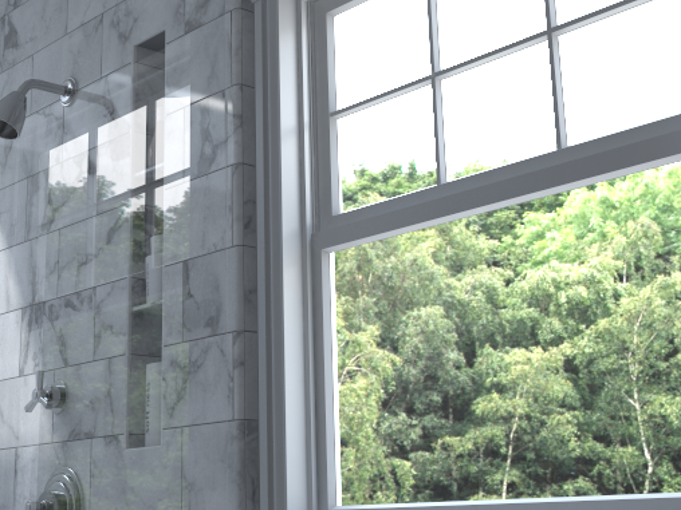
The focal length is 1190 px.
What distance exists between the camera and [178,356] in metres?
5.43

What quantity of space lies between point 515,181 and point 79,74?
474 cm

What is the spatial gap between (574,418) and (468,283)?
208cm

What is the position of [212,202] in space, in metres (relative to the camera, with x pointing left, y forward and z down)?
(0.64, 5.93, -0.26)

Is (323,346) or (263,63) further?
(263,63)

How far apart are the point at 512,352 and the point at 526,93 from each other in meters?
3.47

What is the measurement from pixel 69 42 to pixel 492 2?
3194 mm

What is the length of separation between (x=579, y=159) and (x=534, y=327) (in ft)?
41.6

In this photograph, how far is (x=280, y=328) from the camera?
7.04ft

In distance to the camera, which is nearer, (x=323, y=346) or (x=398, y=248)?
(x=323, y=346)

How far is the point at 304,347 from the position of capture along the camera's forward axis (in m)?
2.16

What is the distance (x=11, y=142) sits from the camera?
19.8 feet

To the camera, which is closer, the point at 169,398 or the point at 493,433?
the point at 169,398

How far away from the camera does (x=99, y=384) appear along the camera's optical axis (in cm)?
529

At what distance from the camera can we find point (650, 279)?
14.0 metres

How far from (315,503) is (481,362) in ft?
40.6

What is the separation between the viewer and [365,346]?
14697 mm

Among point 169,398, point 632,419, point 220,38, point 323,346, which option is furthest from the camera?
point 632,419

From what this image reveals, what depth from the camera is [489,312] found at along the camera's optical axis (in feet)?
47.5

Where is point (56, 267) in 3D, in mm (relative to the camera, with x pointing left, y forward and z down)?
(1350, 5637, 57)

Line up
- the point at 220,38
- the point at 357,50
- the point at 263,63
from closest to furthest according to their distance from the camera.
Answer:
the point at 263,63
the point at 357,50
the point at 220,38

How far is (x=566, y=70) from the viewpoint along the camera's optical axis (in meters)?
15.3

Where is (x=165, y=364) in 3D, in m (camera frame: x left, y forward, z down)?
(0.79, 5.39, 0.50)
